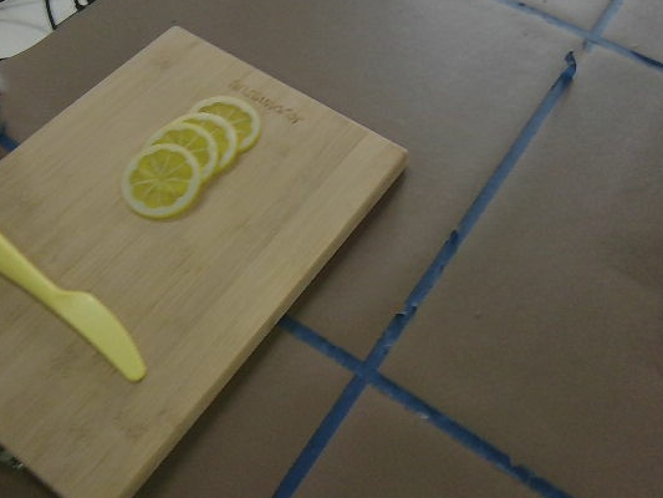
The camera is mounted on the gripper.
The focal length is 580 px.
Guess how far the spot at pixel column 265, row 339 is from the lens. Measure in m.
I'd say 0.385 m.
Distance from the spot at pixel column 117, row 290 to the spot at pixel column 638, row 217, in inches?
They're about 15.0 in apart.
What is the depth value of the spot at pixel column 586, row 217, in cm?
Estimated at 43.2 cm.
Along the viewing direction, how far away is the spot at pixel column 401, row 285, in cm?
40.4 cm or so.
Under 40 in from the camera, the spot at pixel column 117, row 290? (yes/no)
Yes
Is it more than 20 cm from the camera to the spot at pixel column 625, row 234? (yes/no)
Yes
